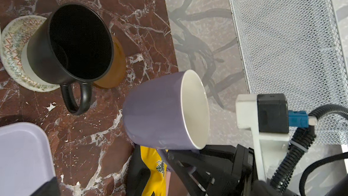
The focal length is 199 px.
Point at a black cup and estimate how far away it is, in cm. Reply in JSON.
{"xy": [72, 46], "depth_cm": 30.5}
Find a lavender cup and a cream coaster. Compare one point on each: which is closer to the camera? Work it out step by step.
Lavender cup: at (163, 113), depth ≈ 21.5 cm
Cream coaster: at (17, 52), depth ≈ 27.1 cm
Comparison: 21.5 < 27.1
Answer: lavender cup
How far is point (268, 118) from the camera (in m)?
0.188
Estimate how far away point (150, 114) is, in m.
0.227
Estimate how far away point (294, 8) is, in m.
0.484
